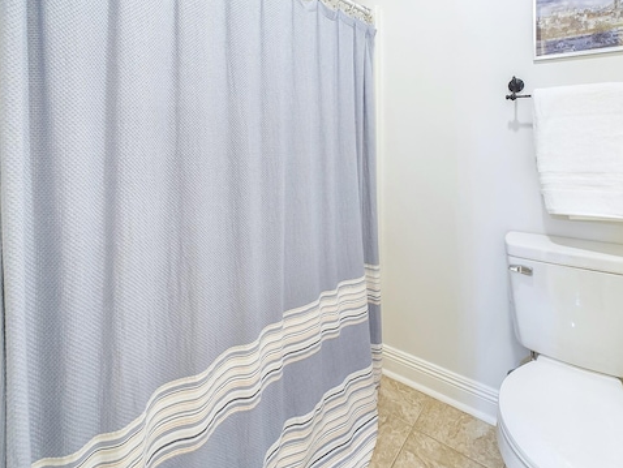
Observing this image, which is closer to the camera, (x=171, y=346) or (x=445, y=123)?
(x=171, y=346)

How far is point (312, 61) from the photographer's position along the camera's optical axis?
3.95 feet

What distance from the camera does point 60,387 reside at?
2.44ft

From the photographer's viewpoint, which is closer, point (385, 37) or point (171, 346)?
point (171, 346)

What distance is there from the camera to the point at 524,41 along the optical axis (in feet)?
4.02

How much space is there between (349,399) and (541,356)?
2.50 ft

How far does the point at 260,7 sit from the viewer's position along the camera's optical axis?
3.34 ft

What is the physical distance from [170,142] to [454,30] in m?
1.27

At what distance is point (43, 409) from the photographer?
74 cm

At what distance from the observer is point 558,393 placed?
1.01m

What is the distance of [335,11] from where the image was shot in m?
1.28

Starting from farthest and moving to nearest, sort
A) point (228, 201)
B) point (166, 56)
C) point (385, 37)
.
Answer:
point (385, 37), point (228, 201), point (166, 56)

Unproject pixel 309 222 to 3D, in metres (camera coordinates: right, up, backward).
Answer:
(0.00, 0.04, -1.25)

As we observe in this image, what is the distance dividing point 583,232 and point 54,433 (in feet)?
5.41

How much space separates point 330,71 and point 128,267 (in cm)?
98

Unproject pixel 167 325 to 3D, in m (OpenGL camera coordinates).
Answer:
(-0.36, -0.23, -0.89)

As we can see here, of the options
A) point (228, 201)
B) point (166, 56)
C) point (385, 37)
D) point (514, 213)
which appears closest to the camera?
point (166, 56)

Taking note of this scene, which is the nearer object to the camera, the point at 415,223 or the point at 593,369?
the point at 593,369

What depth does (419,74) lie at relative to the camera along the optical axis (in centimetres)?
151

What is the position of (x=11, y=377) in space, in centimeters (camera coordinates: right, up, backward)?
(-52, -25, -63)

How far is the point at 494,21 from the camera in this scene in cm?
128

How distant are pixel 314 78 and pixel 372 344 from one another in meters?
1.21

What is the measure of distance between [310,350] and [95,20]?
44.5 inches
